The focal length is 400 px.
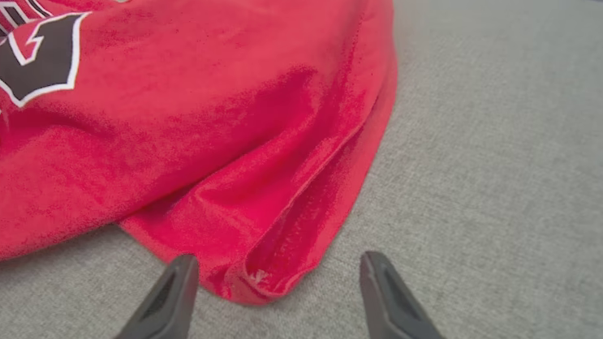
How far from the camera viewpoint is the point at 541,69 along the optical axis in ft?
0.650

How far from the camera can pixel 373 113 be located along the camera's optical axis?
0.173m

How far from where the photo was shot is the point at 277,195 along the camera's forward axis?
0.474 feet

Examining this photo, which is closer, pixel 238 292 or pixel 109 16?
pixel 238 292

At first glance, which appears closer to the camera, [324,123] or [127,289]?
[127,289]

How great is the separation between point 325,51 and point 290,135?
3.6 centimetres

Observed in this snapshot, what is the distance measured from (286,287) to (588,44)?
199 millimetres

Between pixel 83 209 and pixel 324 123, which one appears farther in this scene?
pixel 324 123

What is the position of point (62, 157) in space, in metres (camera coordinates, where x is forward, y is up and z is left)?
(0.143, 0.005, 0.089)

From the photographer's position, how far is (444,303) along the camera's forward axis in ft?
0.380

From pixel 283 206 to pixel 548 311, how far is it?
85 millimetres

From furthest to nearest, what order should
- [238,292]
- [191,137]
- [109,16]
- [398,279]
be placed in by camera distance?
[109,16] → [191,137] → [238,292] → [398,279]

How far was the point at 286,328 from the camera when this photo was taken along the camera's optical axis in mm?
115

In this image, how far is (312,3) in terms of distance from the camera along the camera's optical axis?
6.87 inches

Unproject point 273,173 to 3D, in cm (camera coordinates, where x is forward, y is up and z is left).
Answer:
(14.6, -0.2, 1.1)

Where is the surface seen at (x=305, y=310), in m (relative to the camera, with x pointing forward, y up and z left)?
(0.118, -0.043, -0.001)

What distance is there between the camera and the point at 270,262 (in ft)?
0.406

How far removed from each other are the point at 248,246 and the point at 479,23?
0.190 metres

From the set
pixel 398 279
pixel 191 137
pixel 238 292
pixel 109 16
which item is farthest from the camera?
pixel 109 16

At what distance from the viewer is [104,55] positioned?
15.3 centimetres

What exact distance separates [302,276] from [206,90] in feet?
0.236

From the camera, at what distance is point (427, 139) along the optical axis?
0.167 metres

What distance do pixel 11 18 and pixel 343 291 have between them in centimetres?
19.7
